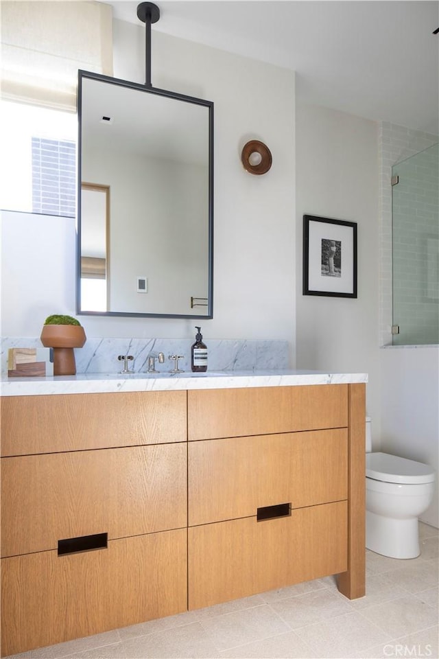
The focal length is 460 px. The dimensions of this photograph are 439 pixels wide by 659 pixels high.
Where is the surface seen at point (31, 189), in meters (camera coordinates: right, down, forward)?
(-0.80, -0.60, 1.96)

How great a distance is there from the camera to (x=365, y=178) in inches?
123

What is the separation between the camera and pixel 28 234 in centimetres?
194

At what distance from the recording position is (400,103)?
9.61 feet

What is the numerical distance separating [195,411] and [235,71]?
1.81m

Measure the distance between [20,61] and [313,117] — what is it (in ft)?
5.76

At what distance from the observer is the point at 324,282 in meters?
2.90

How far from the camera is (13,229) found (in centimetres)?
191

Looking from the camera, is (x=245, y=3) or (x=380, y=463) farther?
(x=380, y=463)

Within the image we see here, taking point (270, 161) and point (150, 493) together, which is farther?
point (270, 161)

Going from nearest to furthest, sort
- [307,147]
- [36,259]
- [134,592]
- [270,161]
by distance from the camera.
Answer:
[134,592] < [36,259] < [270,161] < [307,147]

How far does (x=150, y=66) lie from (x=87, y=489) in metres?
1.87

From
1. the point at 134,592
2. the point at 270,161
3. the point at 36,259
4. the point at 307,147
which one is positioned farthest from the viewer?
the point at 307,147

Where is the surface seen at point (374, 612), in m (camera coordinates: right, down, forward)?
(0.58, 1.05, 1.70)

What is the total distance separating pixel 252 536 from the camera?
5.42ft

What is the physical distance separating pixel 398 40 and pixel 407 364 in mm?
1800

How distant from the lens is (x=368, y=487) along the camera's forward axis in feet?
7.28

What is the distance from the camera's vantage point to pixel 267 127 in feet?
8.00

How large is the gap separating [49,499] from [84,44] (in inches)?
74.6

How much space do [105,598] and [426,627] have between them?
3.65 ft

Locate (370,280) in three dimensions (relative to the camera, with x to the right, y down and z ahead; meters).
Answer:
(1.02, -0.33, 3.10)

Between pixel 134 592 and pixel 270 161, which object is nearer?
pixel 134 592

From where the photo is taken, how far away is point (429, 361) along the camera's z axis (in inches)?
106
